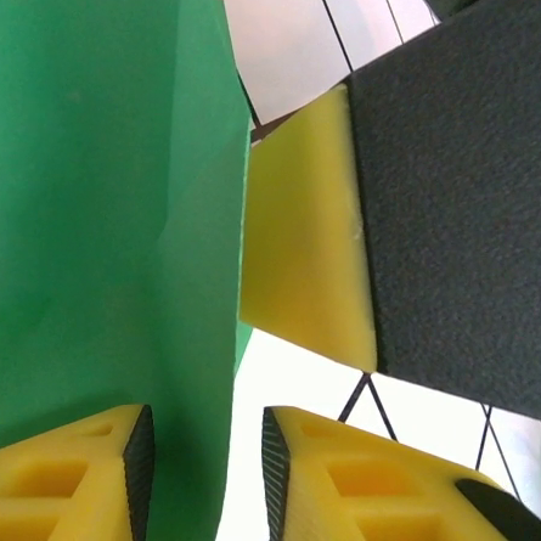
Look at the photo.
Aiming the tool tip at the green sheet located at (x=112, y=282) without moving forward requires 2 centimetres to the left and 2 centimetres up.
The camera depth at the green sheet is 11 centimetres.
